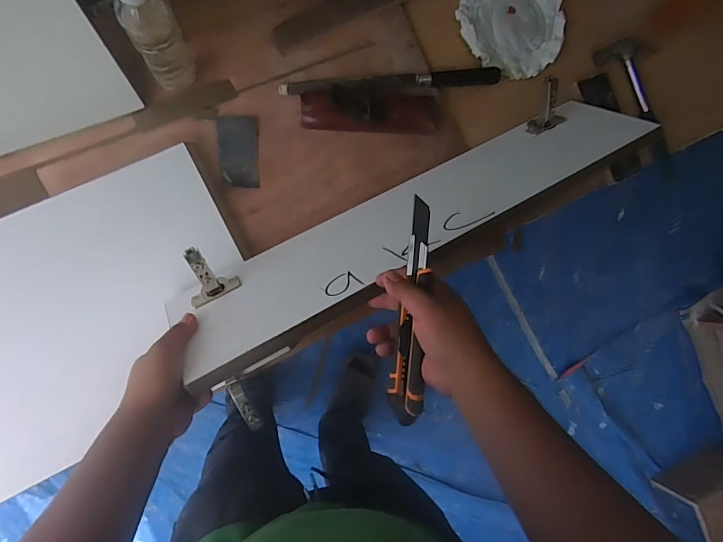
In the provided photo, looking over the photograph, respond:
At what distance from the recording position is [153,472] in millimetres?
394

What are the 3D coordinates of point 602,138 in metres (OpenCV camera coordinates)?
(0.325, -0.178, 0.581)

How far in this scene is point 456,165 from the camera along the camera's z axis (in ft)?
2.080

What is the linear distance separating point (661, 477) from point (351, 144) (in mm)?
1450

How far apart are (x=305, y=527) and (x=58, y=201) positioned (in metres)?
0.490

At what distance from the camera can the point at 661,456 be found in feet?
4.422

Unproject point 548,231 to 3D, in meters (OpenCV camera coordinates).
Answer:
(0.565, -0.118, 1.305)

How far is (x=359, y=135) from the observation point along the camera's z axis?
624 mm

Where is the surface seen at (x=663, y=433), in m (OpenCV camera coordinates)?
(0.948, 0.511, 1.360)

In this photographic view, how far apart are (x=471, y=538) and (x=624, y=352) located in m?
0.743

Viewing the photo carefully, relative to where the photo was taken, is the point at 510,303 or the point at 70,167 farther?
the point at 510,303

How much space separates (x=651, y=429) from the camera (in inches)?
53.50

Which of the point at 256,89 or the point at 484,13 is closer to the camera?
the point at 256,89

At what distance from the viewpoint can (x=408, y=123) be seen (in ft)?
2.015

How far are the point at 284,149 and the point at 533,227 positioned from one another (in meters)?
0.942

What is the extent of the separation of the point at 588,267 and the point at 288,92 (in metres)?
1.132

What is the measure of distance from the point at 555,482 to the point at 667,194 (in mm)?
1396

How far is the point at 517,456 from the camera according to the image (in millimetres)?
358

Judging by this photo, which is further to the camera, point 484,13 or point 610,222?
point 610,222

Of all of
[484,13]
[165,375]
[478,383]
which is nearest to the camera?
[478,383]

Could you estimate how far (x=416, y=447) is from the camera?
1.255 m

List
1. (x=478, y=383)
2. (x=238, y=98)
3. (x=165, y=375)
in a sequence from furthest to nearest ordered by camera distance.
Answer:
1. (x=238, y=98)
2. (x=165, y=375)
3. (x=478, y=383)

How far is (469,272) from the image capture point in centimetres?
127.9
